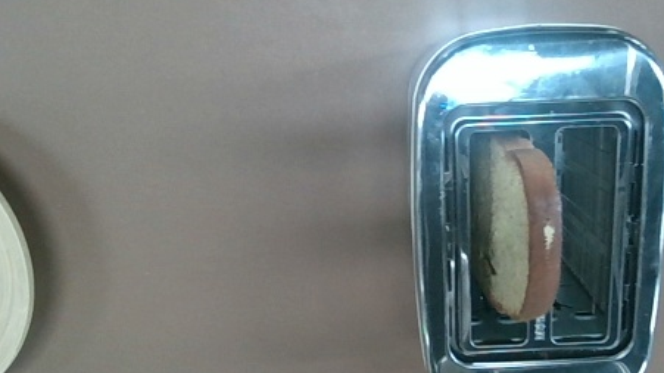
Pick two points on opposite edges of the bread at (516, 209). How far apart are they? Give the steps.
Real size ≈ 10.8 cm
Edges: (516, 134), (516, 319)
Size in pixels = 319 − 134 = 185 px
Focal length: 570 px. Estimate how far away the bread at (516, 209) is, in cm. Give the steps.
Depth = focal length × real size ÷ size in pixels = 570 × 10.8 ÷ 185 = 33.3 cm
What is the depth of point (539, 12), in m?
0.493
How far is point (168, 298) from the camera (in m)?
0.556
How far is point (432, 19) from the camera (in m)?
0.495
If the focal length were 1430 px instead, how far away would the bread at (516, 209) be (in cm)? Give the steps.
Depth = focal length × real size ÷ size in pixels = 1430 × 10.8 ÷ 185 = 83.5 cm
